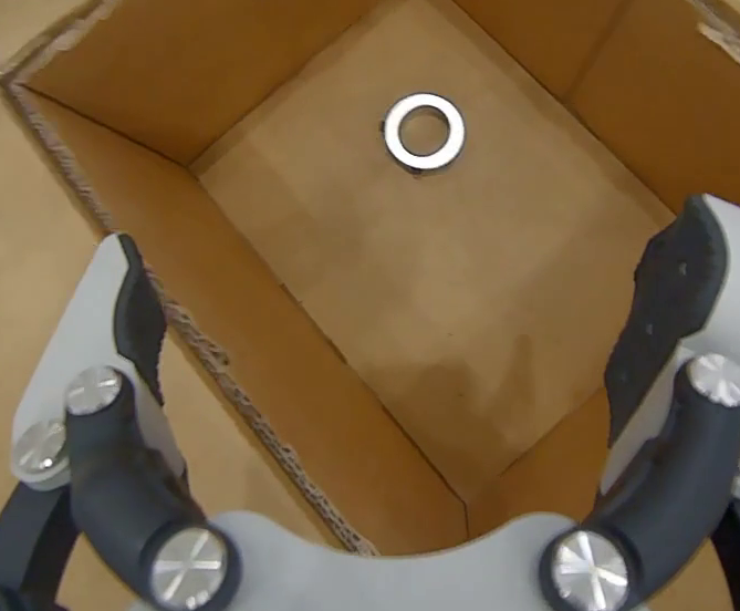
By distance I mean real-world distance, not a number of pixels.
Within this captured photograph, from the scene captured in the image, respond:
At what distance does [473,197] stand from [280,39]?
6.10 inches

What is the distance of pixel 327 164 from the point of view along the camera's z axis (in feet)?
1.13

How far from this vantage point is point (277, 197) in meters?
0.35

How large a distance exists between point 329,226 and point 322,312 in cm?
5.5

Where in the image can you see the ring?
(424, 133)

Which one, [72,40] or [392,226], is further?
[392,226]

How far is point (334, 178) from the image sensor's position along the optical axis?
34.5 cm

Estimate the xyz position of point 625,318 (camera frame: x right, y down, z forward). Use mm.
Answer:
(153, 10, 318)

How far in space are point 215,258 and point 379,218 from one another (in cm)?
11.0

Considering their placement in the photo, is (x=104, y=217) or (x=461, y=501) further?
(x=461, y=501)

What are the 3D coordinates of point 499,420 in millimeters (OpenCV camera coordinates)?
(76, 69, 330)

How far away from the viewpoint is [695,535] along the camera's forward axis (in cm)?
6.6

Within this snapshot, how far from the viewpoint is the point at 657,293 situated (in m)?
0.09

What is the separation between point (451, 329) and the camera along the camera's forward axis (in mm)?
334

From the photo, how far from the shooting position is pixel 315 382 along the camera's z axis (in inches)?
10.79

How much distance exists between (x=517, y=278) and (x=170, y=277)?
0.20 metres

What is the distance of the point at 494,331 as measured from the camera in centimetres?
33.0

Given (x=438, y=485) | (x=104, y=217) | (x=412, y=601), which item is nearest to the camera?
(x=412, y=601)
